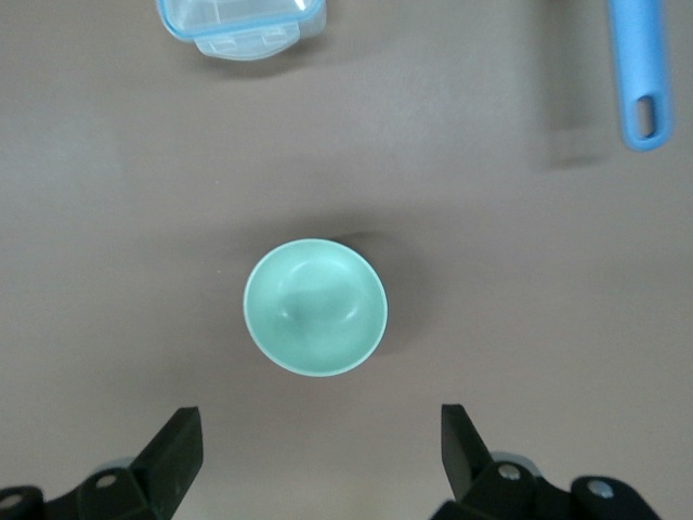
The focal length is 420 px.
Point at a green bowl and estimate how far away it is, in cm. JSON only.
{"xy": [314, 298], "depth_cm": 44.3}
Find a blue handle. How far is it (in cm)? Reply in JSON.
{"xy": [639, 33], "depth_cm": 27.9}
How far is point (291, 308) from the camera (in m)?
0.446
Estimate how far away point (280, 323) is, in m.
0.441
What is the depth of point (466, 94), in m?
0.383
